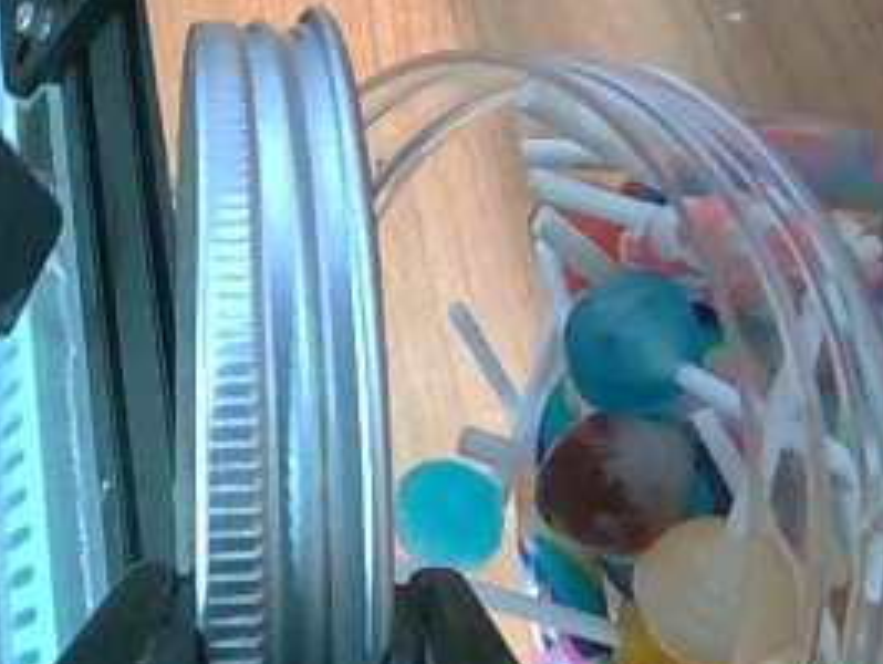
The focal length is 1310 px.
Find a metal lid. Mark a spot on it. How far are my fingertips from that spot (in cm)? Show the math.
Where the fingertips would meet: pixel (305, 641), depth ≈ 9.5 cm
Metal lid: pixel (283, 456), depth ≈ 8.3 cm
Ahead = object depth − fingertip depth = 8.3 − 9.5 = -1.2 cm
Right of the fingertips ≈ -0.2 cm
Down from the fingertips ≈ -1.6 cm
Total distance = √(ahead² + right² + down²) = √((-1.2)² + (-0.2)² + (-1.6)²) = 2.0 cm
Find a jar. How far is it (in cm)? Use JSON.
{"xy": [758, 406], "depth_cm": 10.7}
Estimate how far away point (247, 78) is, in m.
0.100
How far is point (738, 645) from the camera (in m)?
0.107
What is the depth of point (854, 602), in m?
0.106
